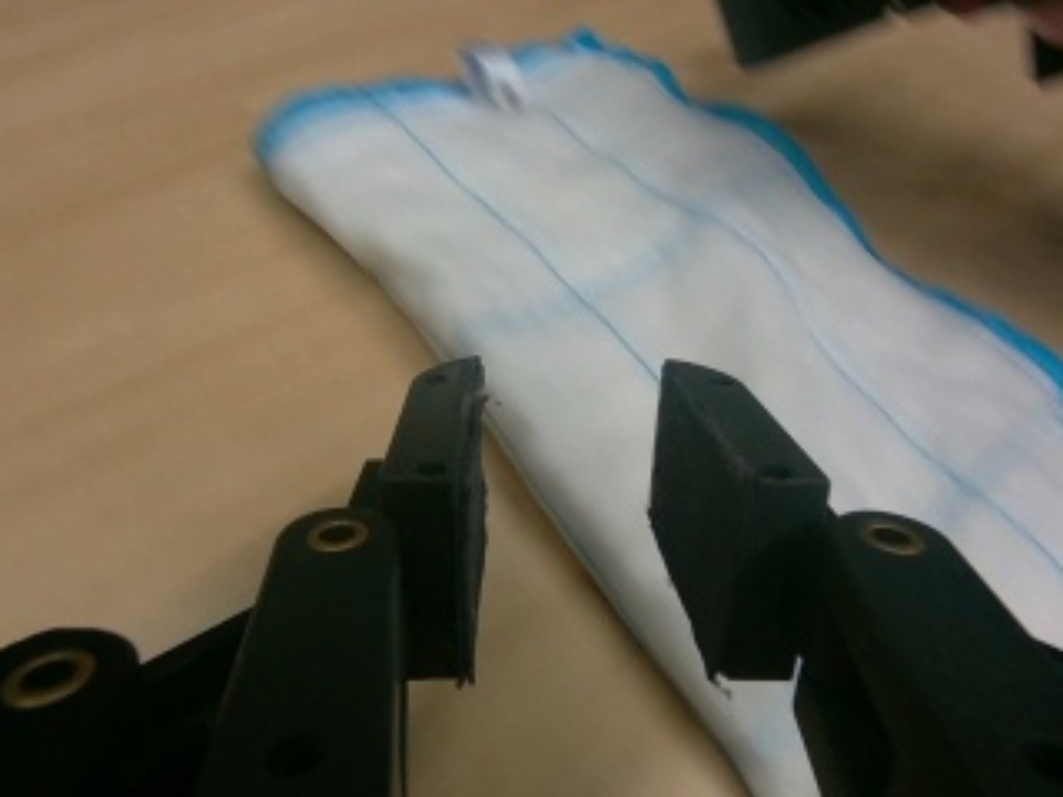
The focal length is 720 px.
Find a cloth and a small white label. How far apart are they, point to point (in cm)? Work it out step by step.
Cloth: at (599, 230), depth ≈ 20.4 cm
Small white label: at (493, 74), depth ≈ 21.6 cm
Difference in the image plane ≈ 5.8 cm
Depth difference = 21.6 − 20.4 = 1.2 cm
Total distance = √(difference in the image plane² + depth difference²) = √(5.8² + 1.2²) = 5.9 cm
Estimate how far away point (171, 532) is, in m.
0.141
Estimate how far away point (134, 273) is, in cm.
17.8
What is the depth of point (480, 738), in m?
0.125
